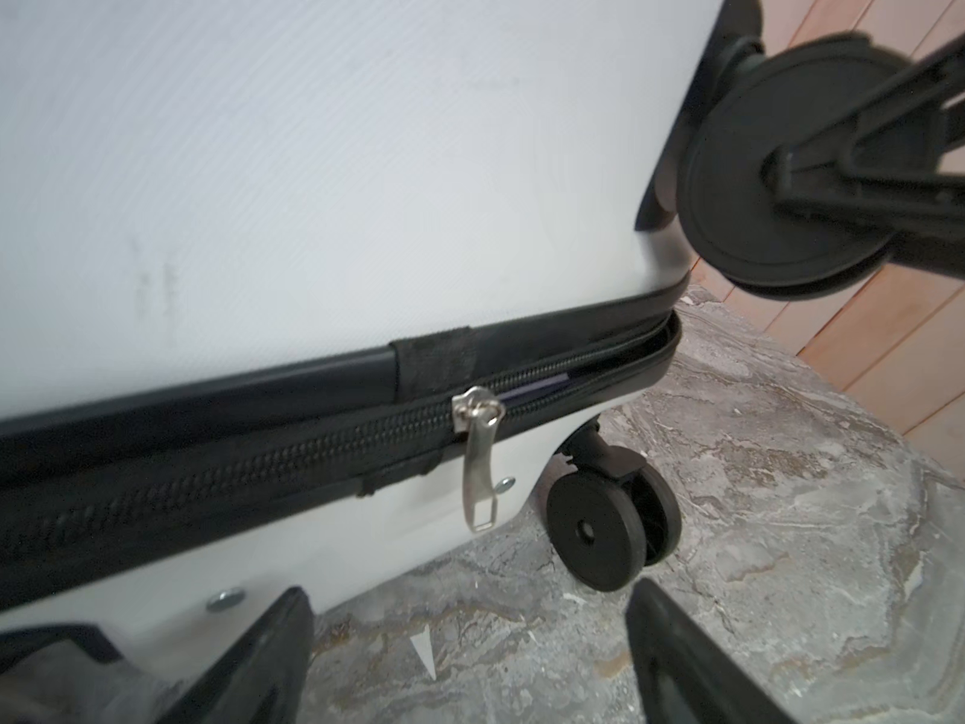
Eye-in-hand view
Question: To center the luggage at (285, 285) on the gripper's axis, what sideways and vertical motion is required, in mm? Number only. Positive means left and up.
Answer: (35, 67)

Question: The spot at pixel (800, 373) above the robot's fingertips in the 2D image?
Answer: yes

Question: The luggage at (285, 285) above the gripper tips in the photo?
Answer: yes

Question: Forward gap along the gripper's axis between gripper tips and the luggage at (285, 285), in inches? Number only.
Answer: 0.7

